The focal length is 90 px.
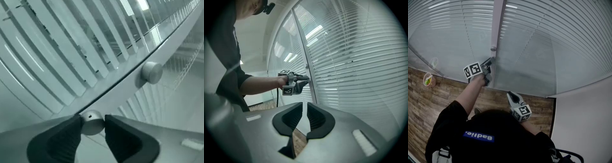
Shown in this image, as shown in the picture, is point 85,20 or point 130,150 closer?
point 130,150

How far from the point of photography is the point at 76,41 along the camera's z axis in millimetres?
108

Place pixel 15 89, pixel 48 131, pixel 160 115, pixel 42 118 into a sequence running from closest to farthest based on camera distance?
pixel 48 131
pixel 15 89
pixel 42 118
pixel 160 115

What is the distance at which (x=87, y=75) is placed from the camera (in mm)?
129

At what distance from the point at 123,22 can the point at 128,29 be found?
0.046ft

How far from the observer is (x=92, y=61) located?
12.5 centimetres

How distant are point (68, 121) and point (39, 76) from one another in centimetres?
6.7

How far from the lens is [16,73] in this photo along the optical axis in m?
0.086

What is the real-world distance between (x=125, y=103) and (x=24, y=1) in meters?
0.232

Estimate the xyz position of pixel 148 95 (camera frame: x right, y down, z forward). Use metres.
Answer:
(0.113, 0.036, 0.208)

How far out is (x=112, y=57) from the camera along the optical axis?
13.5cm

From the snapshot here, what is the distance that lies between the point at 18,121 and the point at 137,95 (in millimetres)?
224

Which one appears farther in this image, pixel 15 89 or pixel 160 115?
pixel 160 115

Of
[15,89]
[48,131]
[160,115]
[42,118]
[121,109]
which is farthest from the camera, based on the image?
[160,115]

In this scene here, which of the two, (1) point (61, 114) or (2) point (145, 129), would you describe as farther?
(1) point (61, 114)

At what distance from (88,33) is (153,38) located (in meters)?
0.118

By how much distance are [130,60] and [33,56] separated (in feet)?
0.449

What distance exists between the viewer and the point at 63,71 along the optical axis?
0.113 meters

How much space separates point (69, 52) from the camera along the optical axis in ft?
0.355

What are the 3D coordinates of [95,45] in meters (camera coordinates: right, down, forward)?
(-0.009, -0.051, 0.118)

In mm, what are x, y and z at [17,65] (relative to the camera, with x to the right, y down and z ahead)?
(-105, -18, 84)

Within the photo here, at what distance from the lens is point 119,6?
4.29 inches

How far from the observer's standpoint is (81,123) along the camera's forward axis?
0.379 ft
